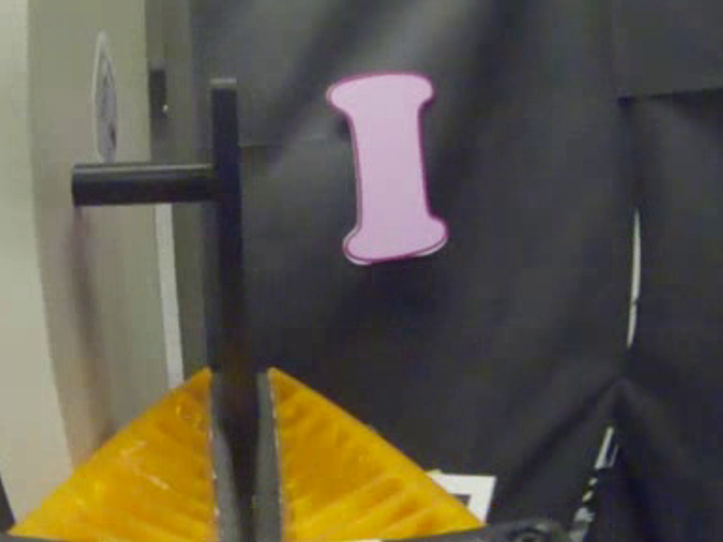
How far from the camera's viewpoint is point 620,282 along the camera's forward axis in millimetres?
1081

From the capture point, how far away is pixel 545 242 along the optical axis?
3.373ft

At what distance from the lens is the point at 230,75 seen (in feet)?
2.826

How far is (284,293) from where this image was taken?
951mm

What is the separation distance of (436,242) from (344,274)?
15.6cm

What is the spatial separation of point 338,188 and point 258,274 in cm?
19.8

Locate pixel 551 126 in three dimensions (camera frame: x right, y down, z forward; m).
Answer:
(0.336, -0.263, 0.979)

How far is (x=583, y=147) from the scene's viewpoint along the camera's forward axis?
3.275 feet

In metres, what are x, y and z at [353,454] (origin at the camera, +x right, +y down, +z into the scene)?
(0.000, 0.040, 0.111)

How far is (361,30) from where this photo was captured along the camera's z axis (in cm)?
88.1

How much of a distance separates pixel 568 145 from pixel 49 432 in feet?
3.363

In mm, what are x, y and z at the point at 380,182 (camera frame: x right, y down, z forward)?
(30, -152, 919)

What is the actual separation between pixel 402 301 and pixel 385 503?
0.905 metres

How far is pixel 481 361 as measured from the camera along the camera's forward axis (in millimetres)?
1066

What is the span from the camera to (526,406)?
112.1 centimetres

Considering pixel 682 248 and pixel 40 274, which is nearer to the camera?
pixel 40 274

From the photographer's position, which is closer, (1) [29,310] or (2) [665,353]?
(1) [29,310]

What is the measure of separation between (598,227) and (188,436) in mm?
1043

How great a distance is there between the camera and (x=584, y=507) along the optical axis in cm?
128.0

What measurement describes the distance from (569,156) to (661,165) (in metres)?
0.174

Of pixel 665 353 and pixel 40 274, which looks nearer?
pixel 40 274
